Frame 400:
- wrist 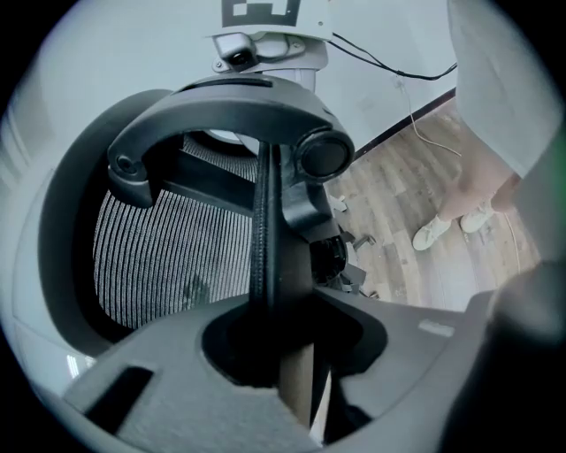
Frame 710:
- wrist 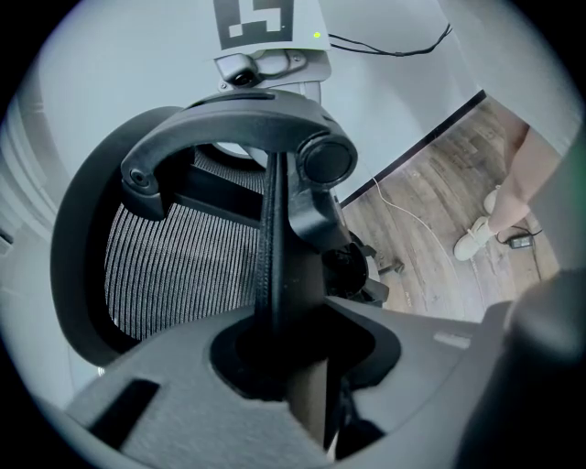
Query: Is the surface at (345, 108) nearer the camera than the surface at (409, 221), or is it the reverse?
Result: The surface at (345, 108).
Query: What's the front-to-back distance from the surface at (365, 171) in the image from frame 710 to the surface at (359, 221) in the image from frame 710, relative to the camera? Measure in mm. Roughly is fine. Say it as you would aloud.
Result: One hundred ninety-three millimetres.
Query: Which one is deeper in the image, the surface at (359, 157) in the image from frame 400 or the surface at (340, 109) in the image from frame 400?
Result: The surface at (359, 157) in the image from frame 400.
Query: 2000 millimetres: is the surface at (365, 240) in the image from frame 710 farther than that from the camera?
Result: Nope.
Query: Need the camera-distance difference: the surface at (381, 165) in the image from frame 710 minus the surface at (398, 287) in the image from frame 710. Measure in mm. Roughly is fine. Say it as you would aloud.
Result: One hundred thirty millimetres.
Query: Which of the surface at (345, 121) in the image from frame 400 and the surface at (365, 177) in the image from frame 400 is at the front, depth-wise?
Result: The surface at (345, 121) in the image from frame 400.
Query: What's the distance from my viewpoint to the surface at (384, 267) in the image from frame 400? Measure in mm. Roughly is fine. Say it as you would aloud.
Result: Seven hundred eighty millimetres.
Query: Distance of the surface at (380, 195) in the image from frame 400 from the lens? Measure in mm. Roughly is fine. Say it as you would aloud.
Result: Eight hundred eighty-six millimetres.
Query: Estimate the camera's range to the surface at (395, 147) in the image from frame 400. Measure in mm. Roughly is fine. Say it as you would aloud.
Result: Eight hundred millimetres.
